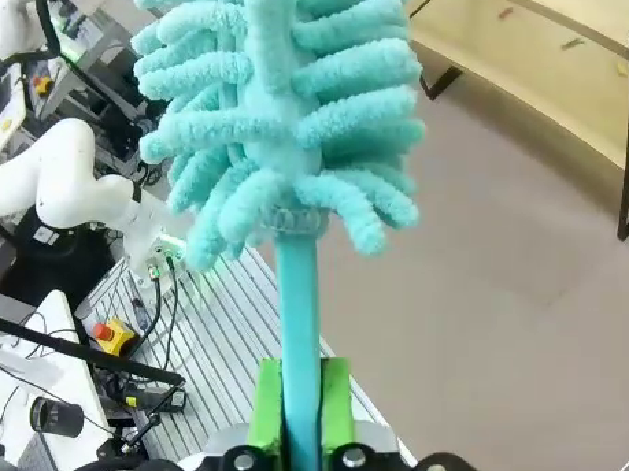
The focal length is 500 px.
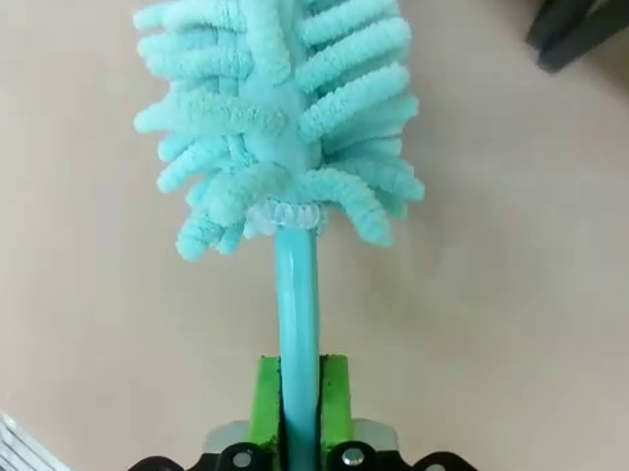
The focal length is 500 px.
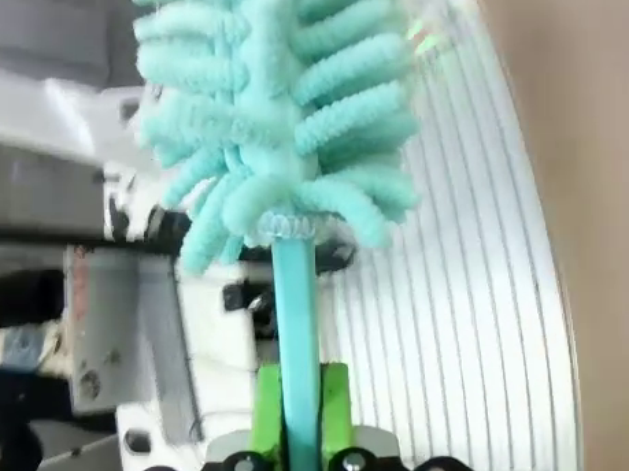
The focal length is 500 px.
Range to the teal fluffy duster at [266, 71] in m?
0.10
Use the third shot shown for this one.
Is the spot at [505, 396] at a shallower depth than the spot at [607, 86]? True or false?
False.
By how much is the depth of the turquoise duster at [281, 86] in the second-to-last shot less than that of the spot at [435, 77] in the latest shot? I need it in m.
0.57
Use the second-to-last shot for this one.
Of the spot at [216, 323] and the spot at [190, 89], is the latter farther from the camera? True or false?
False.
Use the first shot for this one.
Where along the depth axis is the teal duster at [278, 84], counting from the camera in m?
0.10
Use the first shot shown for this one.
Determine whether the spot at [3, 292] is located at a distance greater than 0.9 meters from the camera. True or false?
True.
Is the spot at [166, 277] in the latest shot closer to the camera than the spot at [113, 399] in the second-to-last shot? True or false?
False.
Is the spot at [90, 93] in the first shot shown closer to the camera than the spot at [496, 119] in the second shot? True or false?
False.
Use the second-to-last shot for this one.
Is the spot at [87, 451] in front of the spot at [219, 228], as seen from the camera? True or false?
False.
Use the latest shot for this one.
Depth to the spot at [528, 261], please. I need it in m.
0.55
